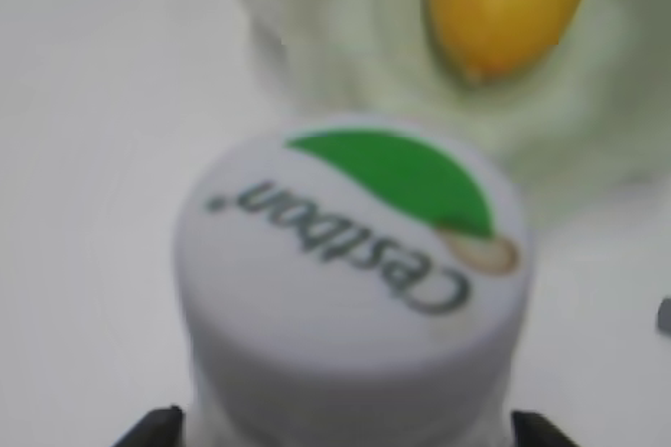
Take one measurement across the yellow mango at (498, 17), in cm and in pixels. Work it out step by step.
Real span ≈ 5.7 cm
Edge pixels: (427, 17), (573, 17)
Apparent span = 573 − 427 = 146 px
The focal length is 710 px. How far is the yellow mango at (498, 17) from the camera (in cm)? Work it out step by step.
Distance = focal length × real span ÷ apparent span = 710 × 5.7 ÷ 146 = 27.7 cm
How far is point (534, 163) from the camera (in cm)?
28.5
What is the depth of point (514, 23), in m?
0.273
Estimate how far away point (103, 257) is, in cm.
28.8
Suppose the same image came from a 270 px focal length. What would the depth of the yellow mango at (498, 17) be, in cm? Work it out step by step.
Distance = focal length × real span ÷ apparent span = 270 × 5.7 ÷ 146 = 10.5 cm
